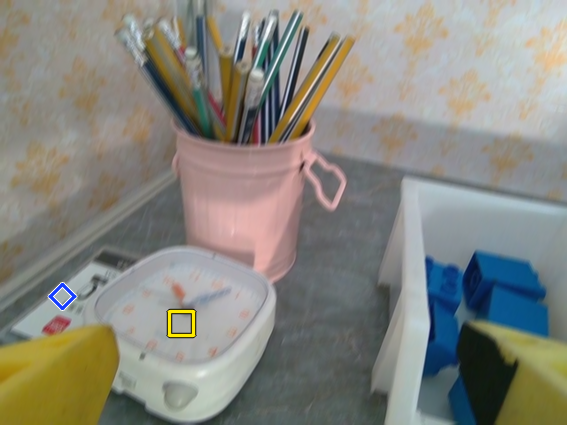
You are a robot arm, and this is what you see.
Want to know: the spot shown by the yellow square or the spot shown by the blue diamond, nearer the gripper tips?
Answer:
The spot shown by the yellow square.
